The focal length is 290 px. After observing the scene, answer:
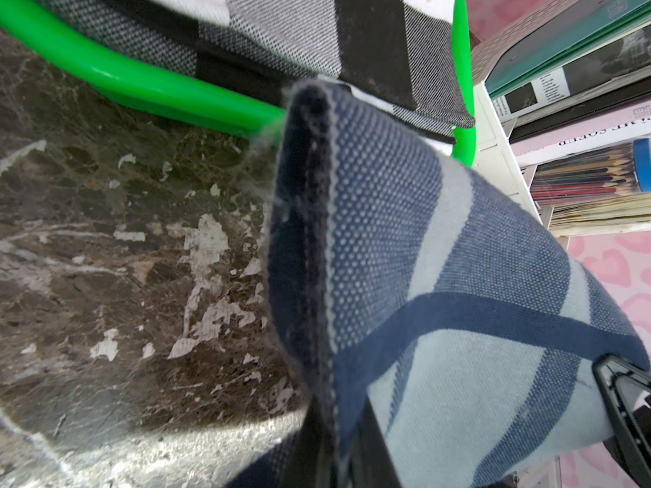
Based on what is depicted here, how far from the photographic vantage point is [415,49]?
0.241m

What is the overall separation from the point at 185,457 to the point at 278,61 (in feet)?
0.859

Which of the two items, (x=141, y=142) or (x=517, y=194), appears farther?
(x=517, y=194)

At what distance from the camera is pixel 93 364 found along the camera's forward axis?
196 millimetres

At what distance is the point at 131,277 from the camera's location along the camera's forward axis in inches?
8.31

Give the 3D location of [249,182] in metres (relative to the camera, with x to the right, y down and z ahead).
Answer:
(-0.067, -0.052, 0.264)

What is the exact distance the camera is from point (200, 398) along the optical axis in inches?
9.00

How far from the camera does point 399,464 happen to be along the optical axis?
0.127m

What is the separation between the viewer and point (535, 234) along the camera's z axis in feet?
0.489

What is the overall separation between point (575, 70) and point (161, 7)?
1.358ft

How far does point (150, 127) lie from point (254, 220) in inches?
3.94

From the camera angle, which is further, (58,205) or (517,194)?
(517,194)

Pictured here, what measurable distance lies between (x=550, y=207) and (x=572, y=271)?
353mm

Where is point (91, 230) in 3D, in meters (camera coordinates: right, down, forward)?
(-0.154, -0.009, 0.201)

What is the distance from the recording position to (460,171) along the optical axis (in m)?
0.117

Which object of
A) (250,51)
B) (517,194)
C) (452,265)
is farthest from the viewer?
(517,194)

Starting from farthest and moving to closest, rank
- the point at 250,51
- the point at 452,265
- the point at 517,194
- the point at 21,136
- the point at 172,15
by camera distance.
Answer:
1. the point at 517,194
2. the point at 21,136
3. the point at 250,51
4. the point at 172,15
5. the point at 452,265

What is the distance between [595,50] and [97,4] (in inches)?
16.99

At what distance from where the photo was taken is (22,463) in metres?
0.176

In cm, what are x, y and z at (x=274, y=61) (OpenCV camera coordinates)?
(-3.0, -10.2, 17.5)

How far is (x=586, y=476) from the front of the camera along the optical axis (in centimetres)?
54.5

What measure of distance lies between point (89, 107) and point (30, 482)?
216mm

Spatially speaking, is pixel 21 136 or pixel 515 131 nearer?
pixel 21 136
